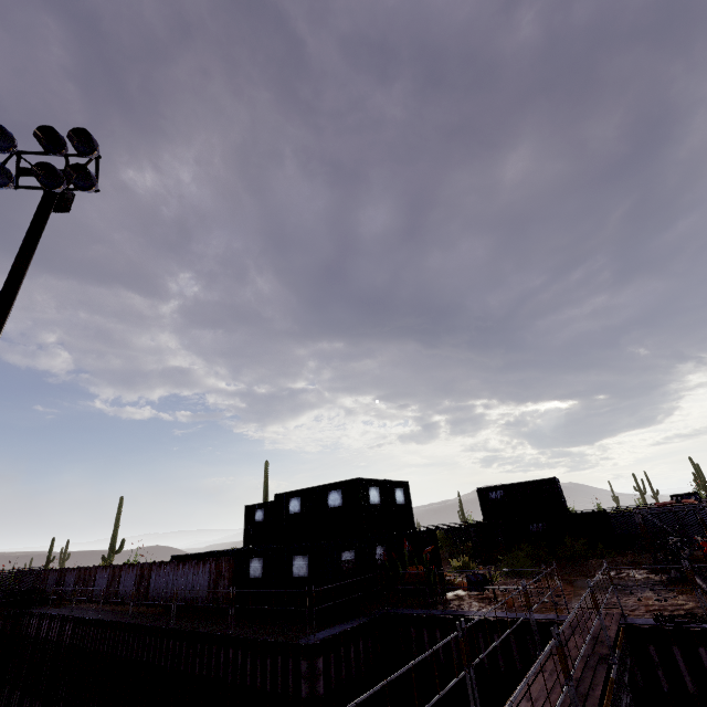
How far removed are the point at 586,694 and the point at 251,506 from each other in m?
22.3

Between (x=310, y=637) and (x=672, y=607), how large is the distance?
35.7 ft

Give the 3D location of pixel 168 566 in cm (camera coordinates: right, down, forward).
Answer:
(-1061, 1219, 2027)

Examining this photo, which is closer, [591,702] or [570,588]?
[591,702]

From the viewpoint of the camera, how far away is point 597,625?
9.59m

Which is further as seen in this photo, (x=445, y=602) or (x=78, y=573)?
(x=78, y=573)

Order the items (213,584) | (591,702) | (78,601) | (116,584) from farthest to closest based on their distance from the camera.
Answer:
(78,601) → (116,584) → (213,584) → (591,702)

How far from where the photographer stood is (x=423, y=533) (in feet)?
66.4

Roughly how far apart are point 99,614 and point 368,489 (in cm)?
1737

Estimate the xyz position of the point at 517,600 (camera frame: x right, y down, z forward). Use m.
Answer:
(6.02, 9.06, 12.97)

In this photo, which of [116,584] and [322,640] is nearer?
[322,640]

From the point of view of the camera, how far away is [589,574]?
1780 centimetres

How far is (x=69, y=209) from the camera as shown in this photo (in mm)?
8844

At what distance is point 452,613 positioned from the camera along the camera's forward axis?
1245 cm

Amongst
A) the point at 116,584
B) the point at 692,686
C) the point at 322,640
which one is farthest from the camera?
the point at 116,584

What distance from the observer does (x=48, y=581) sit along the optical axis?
99.1 feet

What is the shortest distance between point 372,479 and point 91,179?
16071mm

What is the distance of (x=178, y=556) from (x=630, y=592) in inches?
838

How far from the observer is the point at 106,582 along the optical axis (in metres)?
24.0

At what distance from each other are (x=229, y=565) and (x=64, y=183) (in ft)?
55.5

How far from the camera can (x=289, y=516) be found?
19.1 m

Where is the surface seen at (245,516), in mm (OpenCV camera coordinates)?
(-7560, 11437, 24812)

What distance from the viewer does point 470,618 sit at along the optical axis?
11.8m
